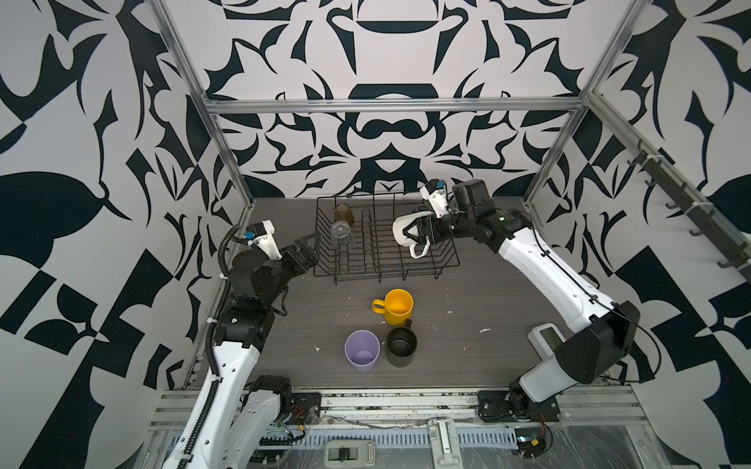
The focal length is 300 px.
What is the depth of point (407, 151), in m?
1.116
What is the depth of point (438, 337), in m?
0.885
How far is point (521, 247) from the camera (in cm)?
51.6
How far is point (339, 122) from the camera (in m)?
1.020
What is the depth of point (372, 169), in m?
1.174
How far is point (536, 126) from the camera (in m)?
1.026
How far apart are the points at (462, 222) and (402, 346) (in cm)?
42.3
